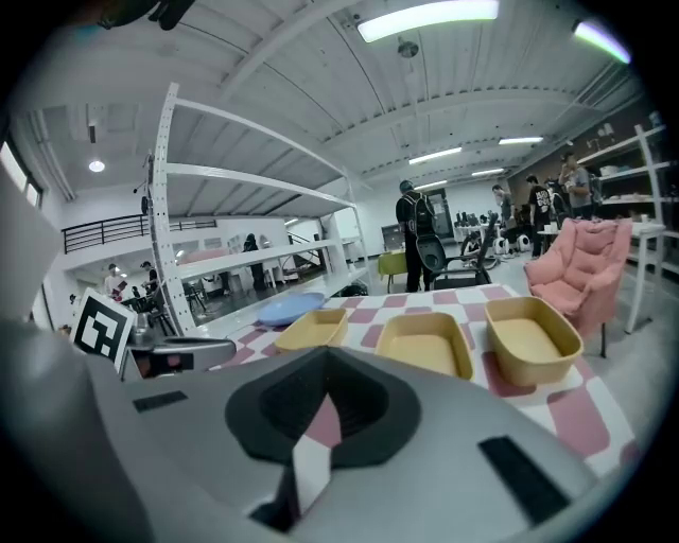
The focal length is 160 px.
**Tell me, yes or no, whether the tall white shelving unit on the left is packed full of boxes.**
No, it's mostly empty.

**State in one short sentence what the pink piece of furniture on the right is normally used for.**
It is normally used for sitting on.

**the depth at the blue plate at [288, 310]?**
1.9 feet

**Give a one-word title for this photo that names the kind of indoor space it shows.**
Workshop

